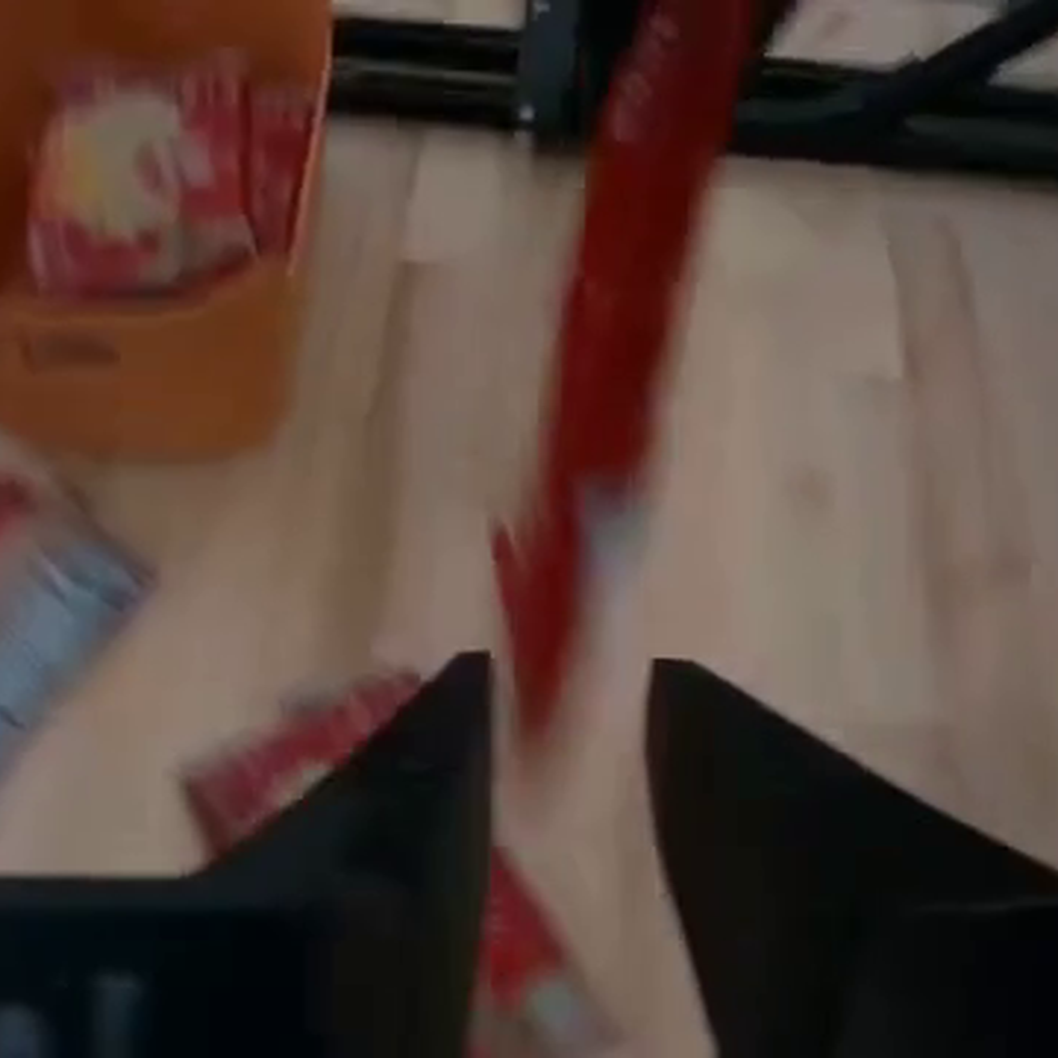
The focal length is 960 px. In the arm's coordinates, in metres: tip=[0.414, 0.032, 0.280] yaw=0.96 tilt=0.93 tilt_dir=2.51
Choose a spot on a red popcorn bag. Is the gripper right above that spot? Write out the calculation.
Red popcorn bag: at (533, 1009)
Spot straight below the gripper: (513, 1018)
Offset right in the image ~ 0.007 m
Offset up in the image ~ 0.004 m
Image right, in the arm's axes = (cos(yaw), sin(yaw)) = (cos(0.96), sin(0.96)) = (0.574, 0.819)
Image up, in the arm's axes = (-sin(yaw), cos(yaw)) = (-0.819, 0.574)
Move = offset right * image right + offset up * image up = 0.007 * (0.574, 0.819) + 0.004 * (-0.819, 0.574) = (0.001, 0.008) m
New position = tip + move = (0.414, 0.032) + (0.001, 0.008) = (0.415, 0.040) m
Distance to move = sqrt(0.001**2 + 0.008**2) = 0.008 m
Lined up (within 0.02 m)? 0.008 < 0.02, so yes
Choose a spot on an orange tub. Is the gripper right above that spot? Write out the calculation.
Orange tub: at (121, 380)
Spot straight below the gripper: (513, 1018)
Offset right in the image ~ -0.161 m
Offset up in the image ~ 0.227 m
Image right, in the arm's axes = (cos(yaw), sin(yaw)) = (cos(0.96), sin(0.96)) = (0.574, 0.819)
Image up, in the arm's axes = (-sin(yaw), cos(yaw)) = (-0.819, 0.574)
Move = offset right * image right + offset up * image up = -0.161 * (0.574, 0.819) + 0.227 * (-0.819, 0.574) = (-0.278, -0.002) m
New position = tip + move = (0.414, 0.032) + (-0.278, -0.002) = (0.136, 0.030) m
Distance to move = sqrt((-0.278)**2 + (-0.002)**2) = 0.278 m
Lined up (within 0.02 m)? 0.278 >= 0.02, so no
